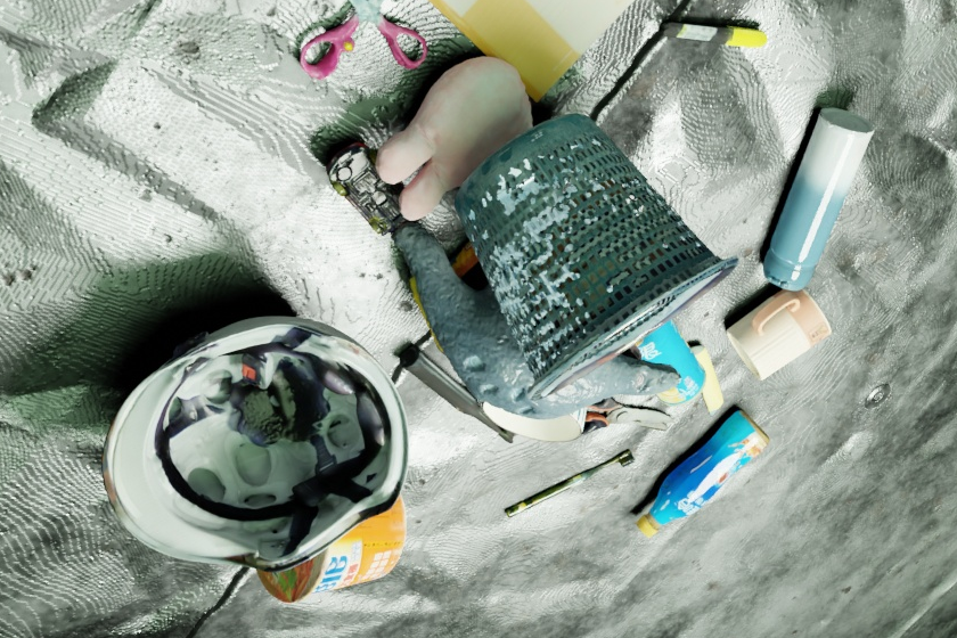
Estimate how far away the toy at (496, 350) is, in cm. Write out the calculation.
Opposite edges: (392, 233), (666, 390)
Real size parallel to the image plane ≈ 32.1 cm
Apparent size = √((666 - 392)² + (390 - 233)²) = 316 px
Focal length ≈ 1050 px
Depth = focal length · real size / apparent size = 1050 · 32.1 / 316 = 106.7 cm
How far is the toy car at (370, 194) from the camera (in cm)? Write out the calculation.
Opposite edges: (340, 149), (389, 232)
Real size parallel to the image plane ≈ 8.7 cm
Apparent size = √((389 - 340)² + (232 - 149)²) = 96 px
Depth = focal length · real size / apparent size = 1050 · 8.7 / 96 = 95.2 cm
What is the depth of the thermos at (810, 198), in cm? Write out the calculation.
Opposite edges: (850, 111), (780, 286)
Real size parallel to the image plane ≈ 22.0 cm
Apparent size = √((850 - 780)² + (286 - 111)²) = 188 px
Depth = focal length · real size / apparent size = 1050 · 22.0 / 188 = 122.9 cm
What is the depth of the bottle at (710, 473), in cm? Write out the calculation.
Opposite edges: (643, 533), (755, 424)
Real size parallel to the image plane ≈ 21.8 cm
Apparent size = √((755 - 643)² + (533 - 424)²) = 156 px
Depth = focal length · real size / apparent size = 1050 · 21.8 / 156 = 146.7 cm
